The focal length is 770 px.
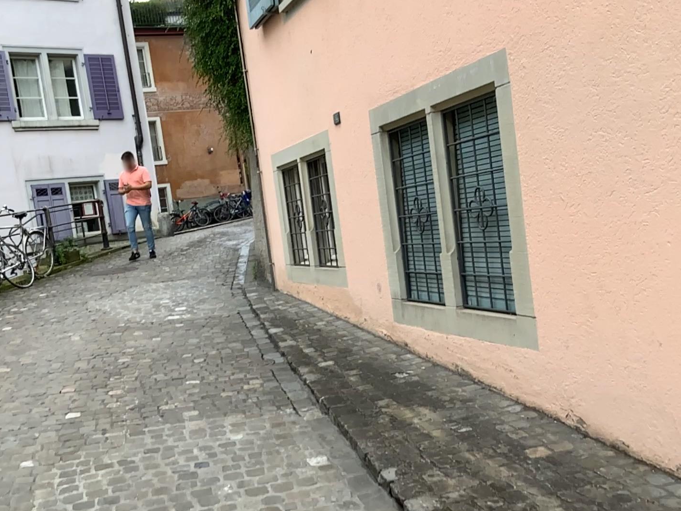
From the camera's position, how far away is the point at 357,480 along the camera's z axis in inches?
133

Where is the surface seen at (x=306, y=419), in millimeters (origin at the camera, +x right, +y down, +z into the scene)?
(-187, 906, 4219)

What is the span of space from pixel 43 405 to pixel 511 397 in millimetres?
2885

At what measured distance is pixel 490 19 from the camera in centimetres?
360

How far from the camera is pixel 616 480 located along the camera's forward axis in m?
2.99

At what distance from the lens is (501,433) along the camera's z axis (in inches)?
139

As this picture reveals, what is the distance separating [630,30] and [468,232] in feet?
5.14

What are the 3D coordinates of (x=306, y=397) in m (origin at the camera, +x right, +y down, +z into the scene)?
(-0.20, 0.85, 4.57)

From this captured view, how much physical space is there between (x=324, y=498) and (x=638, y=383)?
1.34m

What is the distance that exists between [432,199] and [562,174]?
1.30m

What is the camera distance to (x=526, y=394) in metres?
3.79

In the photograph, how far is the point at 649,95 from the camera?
2783 millimetres

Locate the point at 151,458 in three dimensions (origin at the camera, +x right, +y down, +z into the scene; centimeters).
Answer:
(-94, 101, 376)

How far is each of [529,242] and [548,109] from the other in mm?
603

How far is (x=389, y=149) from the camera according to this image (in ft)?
16.4

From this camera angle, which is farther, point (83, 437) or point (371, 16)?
point (371, 16)

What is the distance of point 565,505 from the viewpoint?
2.82 meters

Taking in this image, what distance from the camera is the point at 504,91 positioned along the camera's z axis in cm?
360

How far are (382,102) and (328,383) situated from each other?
69.5 inches
